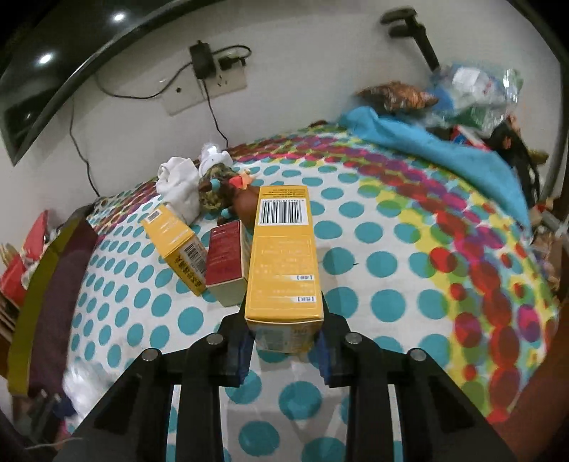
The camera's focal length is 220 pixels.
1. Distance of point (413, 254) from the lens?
Roughly 147 mm.
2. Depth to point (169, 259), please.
Roughly 138 mm.
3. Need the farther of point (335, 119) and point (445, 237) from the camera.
Point (335, 119).
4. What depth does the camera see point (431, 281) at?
Roughly 128 mm.
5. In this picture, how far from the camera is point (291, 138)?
Roughly 370 mm.
